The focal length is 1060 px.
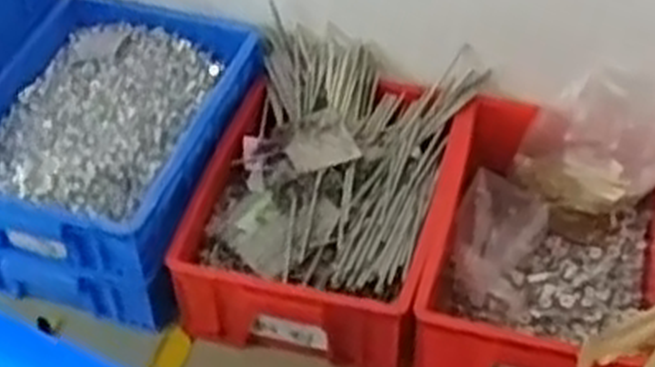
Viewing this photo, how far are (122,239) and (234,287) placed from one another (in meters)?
0.156

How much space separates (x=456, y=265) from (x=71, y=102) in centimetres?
58.7

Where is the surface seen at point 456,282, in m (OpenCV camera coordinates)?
(0.182, 0.139, 1.494)

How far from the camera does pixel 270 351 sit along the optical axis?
1417 millimetres

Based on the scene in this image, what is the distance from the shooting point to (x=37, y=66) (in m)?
1.626

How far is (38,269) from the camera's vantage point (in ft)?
4.735

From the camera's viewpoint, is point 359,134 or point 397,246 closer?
point 397,246

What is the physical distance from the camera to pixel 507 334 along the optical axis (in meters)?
1.243

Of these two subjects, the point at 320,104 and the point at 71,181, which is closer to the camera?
the point at 71,181

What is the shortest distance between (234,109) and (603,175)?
1.801 feet

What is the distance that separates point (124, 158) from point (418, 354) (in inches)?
18.52

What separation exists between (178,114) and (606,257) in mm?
648

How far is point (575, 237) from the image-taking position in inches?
59.81

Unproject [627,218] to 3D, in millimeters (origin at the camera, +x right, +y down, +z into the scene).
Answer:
(431, 50, 1501)

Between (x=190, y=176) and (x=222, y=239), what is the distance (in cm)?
12.3

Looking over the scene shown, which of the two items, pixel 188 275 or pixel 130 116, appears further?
pixel 130 116

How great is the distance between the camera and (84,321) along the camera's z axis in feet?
4.862

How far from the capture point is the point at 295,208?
1410 millimetres

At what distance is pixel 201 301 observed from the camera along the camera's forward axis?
1.383 meters

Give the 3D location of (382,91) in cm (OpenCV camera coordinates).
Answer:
(8.3, -13.8, 158.9)

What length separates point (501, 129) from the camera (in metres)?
1.542
